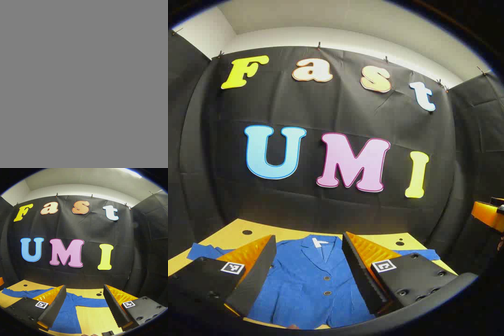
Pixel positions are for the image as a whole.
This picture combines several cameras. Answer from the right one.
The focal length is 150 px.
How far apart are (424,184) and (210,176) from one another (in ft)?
4.434

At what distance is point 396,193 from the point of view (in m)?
0.786

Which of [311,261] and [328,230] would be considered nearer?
[311,261]

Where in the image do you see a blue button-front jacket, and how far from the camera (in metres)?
(311, 279), 0.376 metres

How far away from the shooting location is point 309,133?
28.87 inches

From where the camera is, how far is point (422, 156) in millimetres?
810

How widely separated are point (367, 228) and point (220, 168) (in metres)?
0.959

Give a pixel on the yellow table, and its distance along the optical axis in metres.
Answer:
(232, 235), 0.543 metres

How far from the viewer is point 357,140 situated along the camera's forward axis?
0.756 metres

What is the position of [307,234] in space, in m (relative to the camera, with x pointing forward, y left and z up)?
(0.751, 0.144, -0.428)

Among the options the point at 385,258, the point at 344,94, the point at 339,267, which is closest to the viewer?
the point at 385,258

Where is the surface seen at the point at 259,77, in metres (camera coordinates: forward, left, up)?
(0.656, 0.424, 0.632)

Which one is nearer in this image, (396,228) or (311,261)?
(311,261)

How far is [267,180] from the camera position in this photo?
72.9 cm

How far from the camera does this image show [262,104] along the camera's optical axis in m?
0.679

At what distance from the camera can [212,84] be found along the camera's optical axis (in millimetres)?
603

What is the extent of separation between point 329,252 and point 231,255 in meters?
0.619

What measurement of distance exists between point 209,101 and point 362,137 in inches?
39.87

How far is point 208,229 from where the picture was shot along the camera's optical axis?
678 mm
